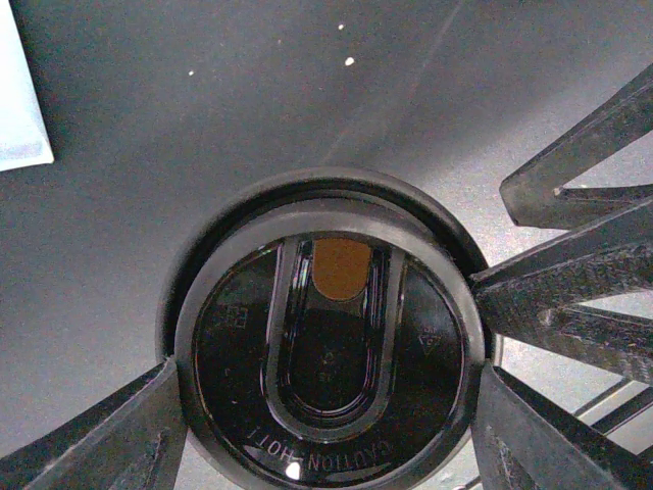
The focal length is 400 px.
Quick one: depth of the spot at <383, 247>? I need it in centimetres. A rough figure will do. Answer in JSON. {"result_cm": 9}
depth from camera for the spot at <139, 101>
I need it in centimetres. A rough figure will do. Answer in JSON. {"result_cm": 20}
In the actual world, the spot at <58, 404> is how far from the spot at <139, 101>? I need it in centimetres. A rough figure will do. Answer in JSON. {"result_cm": 17}
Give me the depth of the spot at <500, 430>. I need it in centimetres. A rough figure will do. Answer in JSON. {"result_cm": 8}
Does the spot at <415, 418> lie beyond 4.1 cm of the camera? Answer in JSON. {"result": true}
